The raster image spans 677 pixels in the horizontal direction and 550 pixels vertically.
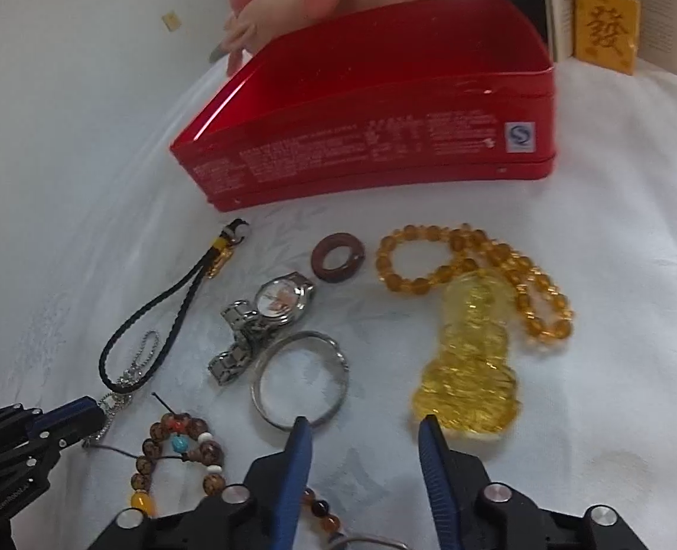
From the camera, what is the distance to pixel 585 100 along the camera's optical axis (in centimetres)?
21.5

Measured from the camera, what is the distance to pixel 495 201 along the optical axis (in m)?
0.18

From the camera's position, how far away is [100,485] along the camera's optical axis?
17.2 centimetres

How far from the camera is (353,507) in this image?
0.12 metres

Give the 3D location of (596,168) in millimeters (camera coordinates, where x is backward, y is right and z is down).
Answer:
(-172, 152, -72)

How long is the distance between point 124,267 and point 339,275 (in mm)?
236

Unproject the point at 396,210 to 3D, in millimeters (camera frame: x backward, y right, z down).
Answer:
(-205, 33, -38)

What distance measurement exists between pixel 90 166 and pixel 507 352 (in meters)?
1.10

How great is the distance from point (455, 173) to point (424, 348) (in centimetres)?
10.8

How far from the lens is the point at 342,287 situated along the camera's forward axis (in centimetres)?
18.6

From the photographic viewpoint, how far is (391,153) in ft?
0.65

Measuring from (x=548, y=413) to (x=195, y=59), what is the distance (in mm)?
1705

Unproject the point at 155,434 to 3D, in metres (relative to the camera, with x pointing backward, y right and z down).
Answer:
(-0.168, -0.104, 0.083)

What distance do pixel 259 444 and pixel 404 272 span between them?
109mm

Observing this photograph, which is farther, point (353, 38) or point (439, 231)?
point (353, 38)

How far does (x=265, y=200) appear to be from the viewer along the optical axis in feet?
0.84

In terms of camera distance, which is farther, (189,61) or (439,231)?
(189,61)

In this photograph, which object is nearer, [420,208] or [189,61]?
[420,208]

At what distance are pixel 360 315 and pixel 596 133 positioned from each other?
0.20 metres

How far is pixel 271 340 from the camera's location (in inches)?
7.26

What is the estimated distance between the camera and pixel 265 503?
0.07 metres

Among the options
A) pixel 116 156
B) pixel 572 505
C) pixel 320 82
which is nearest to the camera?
pixel 572 505

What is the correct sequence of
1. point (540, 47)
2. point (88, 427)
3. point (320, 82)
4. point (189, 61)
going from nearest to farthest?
point (540, 47), point (88, 427), point (320, 82), point (189, 61)
